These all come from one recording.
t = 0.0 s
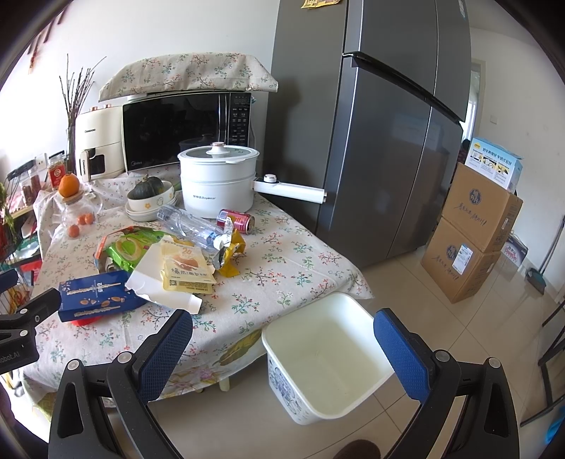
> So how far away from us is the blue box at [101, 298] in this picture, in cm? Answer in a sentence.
Measured from the camera, the blue box at [101, 298] is 26.5 centimetres away.
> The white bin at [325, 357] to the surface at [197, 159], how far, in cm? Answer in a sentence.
A string stretched from the white bin at [325, 357] to the surface at [197, 159] would measure 59.6 centimetres.
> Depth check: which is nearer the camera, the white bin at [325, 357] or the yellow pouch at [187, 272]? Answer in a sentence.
Comparing the white bin at [325, 357] and the yellow pouch at [187, 272], the smaller distance from the camera belongs to the yellow pouch.
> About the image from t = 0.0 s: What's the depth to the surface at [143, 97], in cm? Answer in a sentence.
The picture puts the surface at [143, 97] at a depth of 45.0 centimetres.
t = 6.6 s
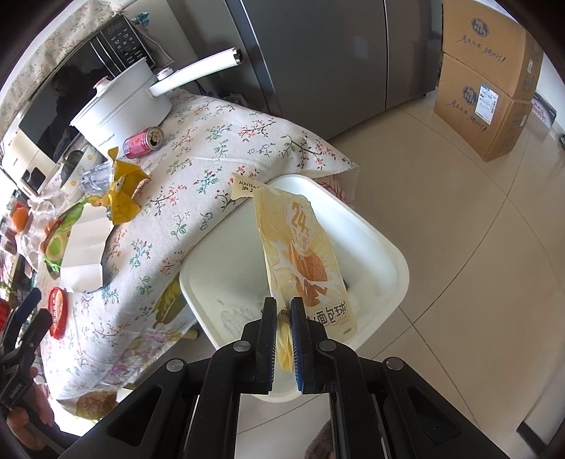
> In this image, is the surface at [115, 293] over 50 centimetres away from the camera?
Nope.
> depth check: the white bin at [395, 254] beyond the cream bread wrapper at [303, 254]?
Yep.
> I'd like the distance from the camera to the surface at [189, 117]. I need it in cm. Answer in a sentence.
From where the picture was taken, the surface at [189, 117] is about 36.1 centimetres away.
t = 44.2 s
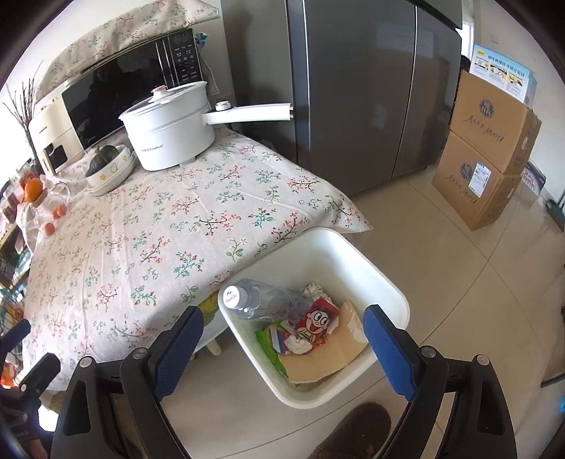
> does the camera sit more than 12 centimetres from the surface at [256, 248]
Yep.
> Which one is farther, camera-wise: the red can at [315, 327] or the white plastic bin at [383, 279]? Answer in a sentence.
Between the red can at [315, 327] and the white plastic bin at [383, 279], the more distant from the lens is the red can.
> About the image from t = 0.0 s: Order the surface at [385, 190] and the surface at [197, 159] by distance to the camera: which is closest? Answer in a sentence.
The surface at [385, 190] and the surface at [197, 159] differ in depth, and the closer of them is the surface at [197, 159].
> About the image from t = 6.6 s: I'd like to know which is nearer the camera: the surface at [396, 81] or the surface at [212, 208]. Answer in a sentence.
Between the surface at [212, 208] and the surface at [396, 81], the nearer to the camera turns out to be the surface at [212, 208].
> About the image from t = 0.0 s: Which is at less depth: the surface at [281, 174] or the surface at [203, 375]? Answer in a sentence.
Weighing the surface at [281, 174] against the surface at [203, 375] for camera distance, the nearer is the surface at [203, 375].
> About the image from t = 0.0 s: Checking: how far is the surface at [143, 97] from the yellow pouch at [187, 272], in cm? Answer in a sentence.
The surface at [143, 97] and the yellow pouch at [187, 272] sit about 58.9 centimetres from each other.
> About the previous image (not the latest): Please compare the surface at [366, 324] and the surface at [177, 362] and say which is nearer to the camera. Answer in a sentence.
In the comparison between the surface at [366, 324] and the surface at [177, 362], the closer to the camera is the surface at [177, 362].
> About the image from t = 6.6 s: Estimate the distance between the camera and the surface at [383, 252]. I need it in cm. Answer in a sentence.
Seen from the camera, the surface at [383, 252] lies at a depth of 22.7 centimetres.
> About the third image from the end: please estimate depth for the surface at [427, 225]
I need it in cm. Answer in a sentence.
The distance between the lens and the surface at [427, 225] is 101.9 centimetres.
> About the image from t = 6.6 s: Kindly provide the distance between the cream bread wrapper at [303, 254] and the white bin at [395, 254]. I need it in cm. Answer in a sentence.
The distance from the cream bread wrapper at [303, 254] to the white bin at [395, 254] is 12.9 centimetres.
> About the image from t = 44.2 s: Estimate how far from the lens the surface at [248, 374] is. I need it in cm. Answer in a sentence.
From the lens, the surface at [248, 374] is about 45.8 centimetres away.
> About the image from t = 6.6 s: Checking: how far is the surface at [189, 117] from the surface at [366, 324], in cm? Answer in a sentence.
As the crow flies, the surface at [189, 117] to the surface at [366, 324] is 47.5 centimetres.
